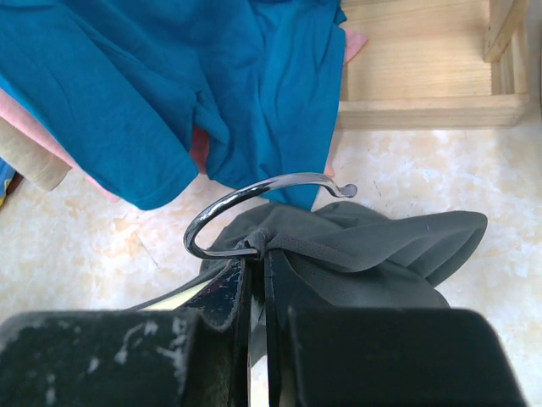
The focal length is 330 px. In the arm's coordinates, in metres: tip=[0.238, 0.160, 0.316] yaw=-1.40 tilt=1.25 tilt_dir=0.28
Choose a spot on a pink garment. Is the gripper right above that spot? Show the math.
Pink garment: pixel (13, 114)
Where the gripper would land: (339, 303)
Error right in the picture ≈ -0.197 m
Error up in the picture ≈ 0.115 m
Picture right, in the arm's axes = (cos(yaw), sin(yaw)) = (cos(-1.40), sin(-1.40)) = (0.170, -0.985)
Picture up, in the arm's axes = (-sin(yaw), cos(yaw)) = (0.985, 0.170)
Move = error right · picture right + error up · picture up = -0.197 · (0.170, -0.985) + 0.115 · (0.985, 0.170) = (0.080, 0.214) m
New position = tip + move = (0.238, 0.160) + (0.080, 0.214) = (0.318, 0.374) m
Distance to move = √(0.080² + 0.214²) = 0.228 m
Lined up (within 0.02 m)? 0.228 ≥ 0.02, so no
